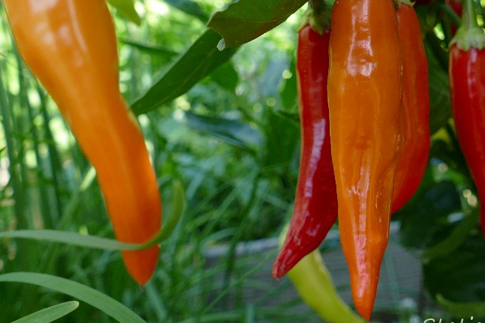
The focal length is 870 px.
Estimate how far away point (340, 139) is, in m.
0.266
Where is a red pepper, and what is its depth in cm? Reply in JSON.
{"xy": [313, 151], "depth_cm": 30.6}
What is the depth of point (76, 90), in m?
0.224
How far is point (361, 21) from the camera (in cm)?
26.3
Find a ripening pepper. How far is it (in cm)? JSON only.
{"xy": [67, 31], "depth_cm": 22.1}
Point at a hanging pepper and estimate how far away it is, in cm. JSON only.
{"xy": [366, 125], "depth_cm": 26.3}
